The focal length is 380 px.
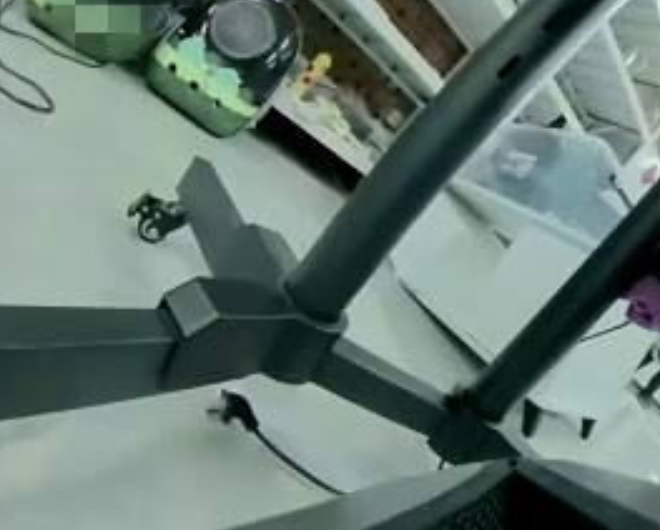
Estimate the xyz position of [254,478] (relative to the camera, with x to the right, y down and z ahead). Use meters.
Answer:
(-0.074, 0.176, 0.315)

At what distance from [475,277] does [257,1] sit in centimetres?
95.2

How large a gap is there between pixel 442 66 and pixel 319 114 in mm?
978

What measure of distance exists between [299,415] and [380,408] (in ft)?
0.367

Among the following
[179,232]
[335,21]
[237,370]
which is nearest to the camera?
[237,370]

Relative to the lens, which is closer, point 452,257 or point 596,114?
point 452,257

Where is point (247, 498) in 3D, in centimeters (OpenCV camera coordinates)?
(-7.8, 18.2, 29.5)

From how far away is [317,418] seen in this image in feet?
1.382

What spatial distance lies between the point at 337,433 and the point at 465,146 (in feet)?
1.081

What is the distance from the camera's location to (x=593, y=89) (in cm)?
189.6

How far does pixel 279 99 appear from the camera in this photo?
1.341m

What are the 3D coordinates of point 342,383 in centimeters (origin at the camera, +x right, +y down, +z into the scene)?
(0.7, 10.1, 33.1)

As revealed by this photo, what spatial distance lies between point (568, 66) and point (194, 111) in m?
2.207

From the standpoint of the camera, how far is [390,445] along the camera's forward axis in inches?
17.36

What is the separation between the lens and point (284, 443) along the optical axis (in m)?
0.365

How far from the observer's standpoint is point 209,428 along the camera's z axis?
0.338 m

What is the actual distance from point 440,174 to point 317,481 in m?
0.286

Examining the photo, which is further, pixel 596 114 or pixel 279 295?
pixel 596 114

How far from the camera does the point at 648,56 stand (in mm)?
1642

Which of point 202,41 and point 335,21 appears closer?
point 202,41

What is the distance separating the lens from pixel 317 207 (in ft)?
4.066

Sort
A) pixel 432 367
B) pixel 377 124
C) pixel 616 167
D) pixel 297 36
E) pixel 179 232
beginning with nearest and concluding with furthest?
pixel 179 232 → pixel 432 367 → pixel 616 167 → pixel 297 36 → pixel 377 124

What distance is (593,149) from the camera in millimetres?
824
